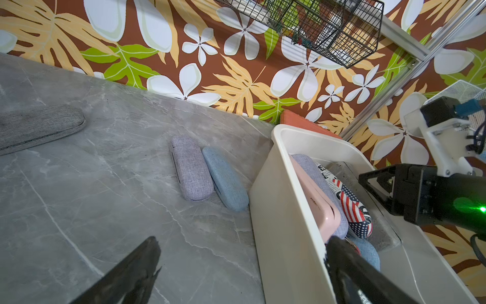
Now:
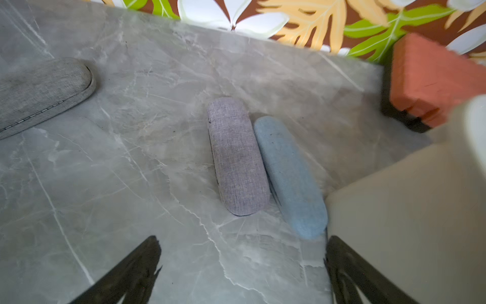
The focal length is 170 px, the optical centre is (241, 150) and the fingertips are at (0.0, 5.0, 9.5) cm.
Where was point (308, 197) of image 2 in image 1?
[236, 187]
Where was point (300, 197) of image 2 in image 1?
[231, 186]
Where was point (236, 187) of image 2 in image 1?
[192, 181]
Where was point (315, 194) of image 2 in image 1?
[240, 186]
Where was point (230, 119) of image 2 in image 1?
[187, 145]
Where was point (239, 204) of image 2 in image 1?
[195, 191]
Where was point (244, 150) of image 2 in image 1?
[197, 162]
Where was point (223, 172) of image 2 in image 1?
[183, 174]
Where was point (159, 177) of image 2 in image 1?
[134, 182]
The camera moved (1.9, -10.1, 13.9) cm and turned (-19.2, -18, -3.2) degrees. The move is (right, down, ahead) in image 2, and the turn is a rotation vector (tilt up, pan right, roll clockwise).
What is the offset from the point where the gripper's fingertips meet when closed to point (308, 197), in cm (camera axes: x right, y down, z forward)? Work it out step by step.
Same point in image 1: (236, 187)
Lens distortion: small
Corrected for the turn = (236, 187) rotated by (19.2, 18, 3.2) degrees = (290, 130)
Shift in y = 130 - 197 = -67 px
Pixels from centre = 130 - 150 = -20 px
Depth = (focal length * move down - pixels from centre * move ahead) / shift = (170 * (-10.1) - (-20) * 13.9) / (-67) = (-1717 - (-278)) / (-67) = -1439 / (-67) = 21.5 cm
Right of the camera ≈ 8.4 cm
Down from the camera ≈ 5.6 cm
From the fingertips = (right, down, depth) - fingertips = (8.4, 5.6, 21.5) - (0.0, 5.0, 9.5) = (8.4, 0.6, 12.0) cm
Between the fingers? no
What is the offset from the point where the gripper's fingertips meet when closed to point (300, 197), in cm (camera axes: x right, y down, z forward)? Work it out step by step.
Same point in image 1: (231, 186)
Lens distortion: small
Corrected for the turn = (231, 186) rotated by (19.2, 18, 3.2) degrees = (285, 129)
Shift in y = 129 - 197 = -68 px
Pixels from centre = 129 - 150 = -21 px
Depth = (focal length * move down - pixels from centre * move ahead) / shift = (170 * (-10.1) - (-21) * 13.9) / (-68) = (-1717 - (-291.9)) / (-68) = -1425.1 / (-68) = 21.0 cm
Right of the camera ≈ 7.3 cm
Down from the camera ≈ 5.5 cm
From the fingertips = (right, down, depth) - fingertips = (7.3, 5.5, 21.0) - (0.0, 5.0, 9.5) = (7.3, 0.5, 11.5) cm
Between the fingers? no
